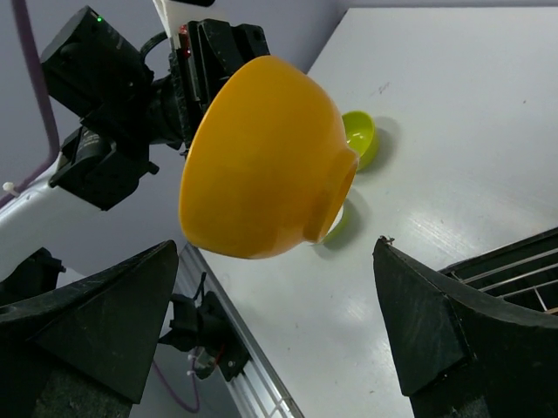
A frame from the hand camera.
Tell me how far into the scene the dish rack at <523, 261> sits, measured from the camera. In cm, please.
36.5cm.
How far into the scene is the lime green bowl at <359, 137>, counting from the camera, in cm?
62.1cm.
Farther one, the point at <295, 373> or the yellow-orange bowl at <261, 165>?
The point at <295, 373>.
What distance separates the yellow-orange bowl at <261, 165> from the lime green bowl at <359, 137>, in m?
0.516m.
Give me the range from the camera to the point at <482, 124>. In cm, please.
48.8cm.
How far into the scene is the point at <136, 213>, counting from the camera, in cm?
81.2cm.
